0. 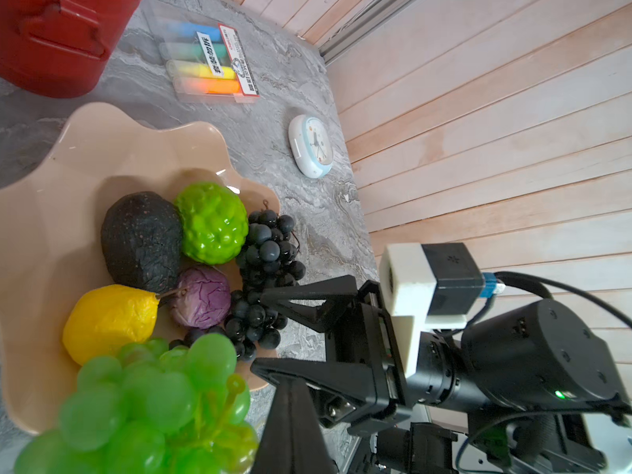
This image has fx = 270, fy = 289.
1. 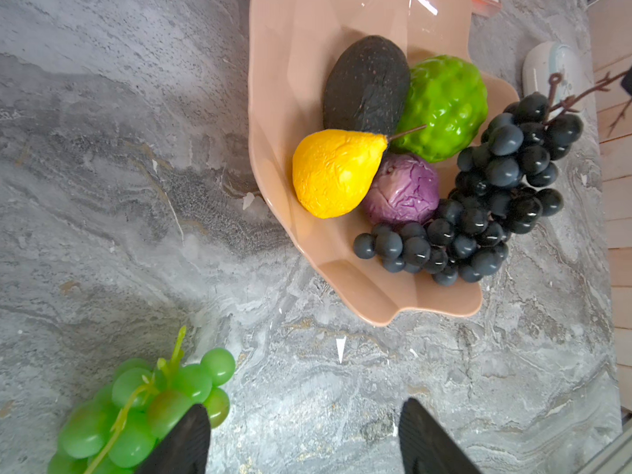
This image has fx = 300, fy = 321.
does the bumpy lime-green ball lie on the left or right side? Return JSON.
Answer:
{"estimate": "right"}
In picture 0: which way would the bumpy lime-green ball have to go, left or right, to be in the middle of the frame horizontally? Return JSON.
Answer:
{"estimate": "right"}
